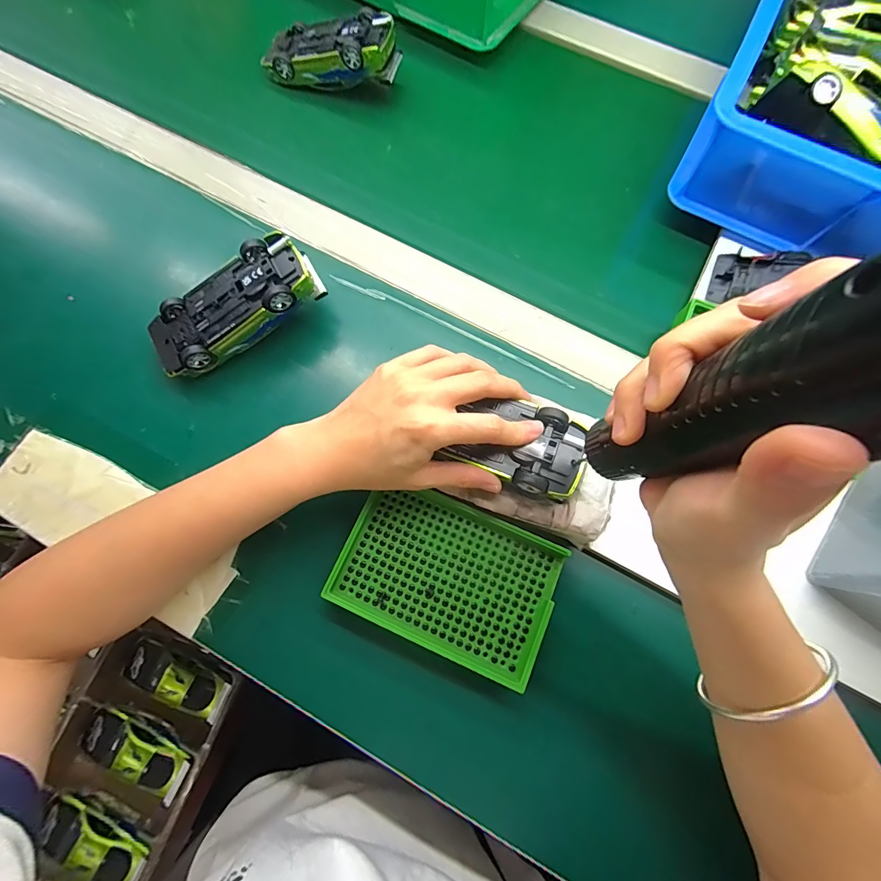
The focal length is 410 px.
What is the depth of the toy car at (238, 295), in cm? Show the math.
Edge pixels: (158, 356), (305, 254)
Actual size ≈ 13.3 cm
Size in the image = √((305 - 158)² + (356 - 254)²) = 179 px
Distance from the camera = focal length · actual size / size in the image = 410 · 13.3 / 179 = 30.5 cm
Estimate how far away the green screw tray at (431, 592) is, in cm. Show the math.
Edge pixels: (352, 527), (549, 623)
Actual size ≈ 14.5 cm
Size in the image = √((549 - 352)² + (623 - 527)²) = 219 px
Distance from the camera = focal length · actual size / size in the image = 410 · 14.5 / 219 = 27.1 cm
